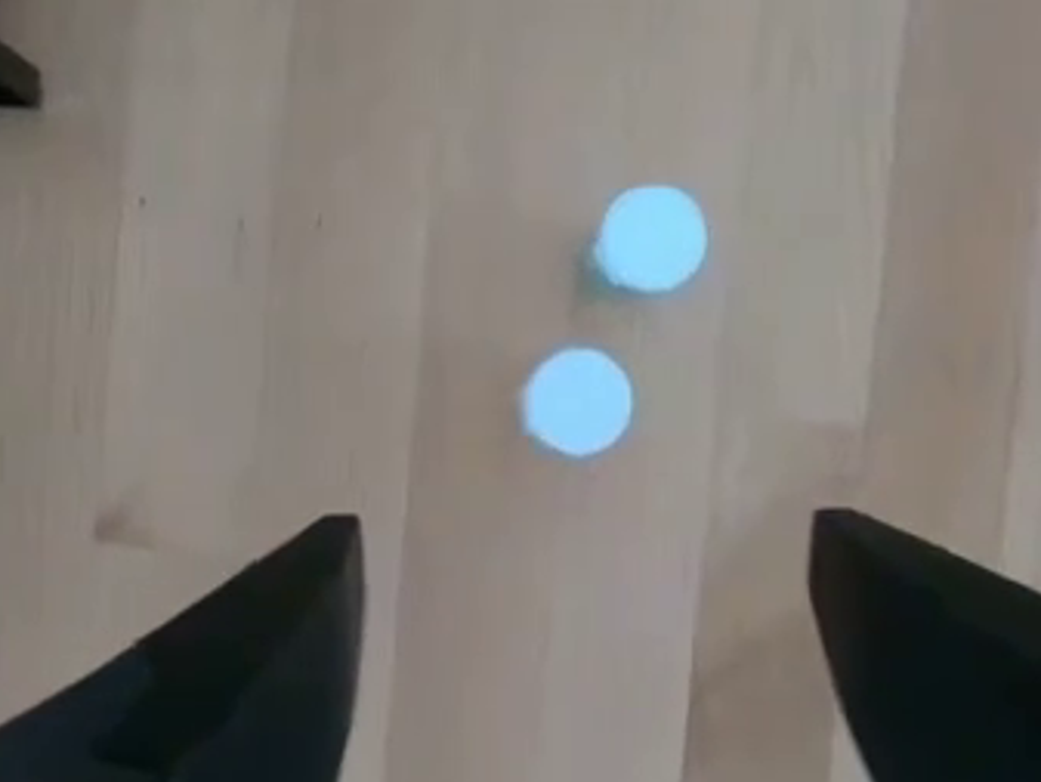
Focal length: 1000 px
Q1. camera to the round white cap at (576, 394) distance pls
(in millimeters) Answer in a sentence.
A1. The round white cap at (576, 394) sits 248 millimeters from the camera.

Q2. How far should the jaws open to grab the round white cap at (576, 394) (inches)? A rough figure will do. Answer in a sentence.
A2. The estimated width of the round white cap at (576, 394) is 1 inch.

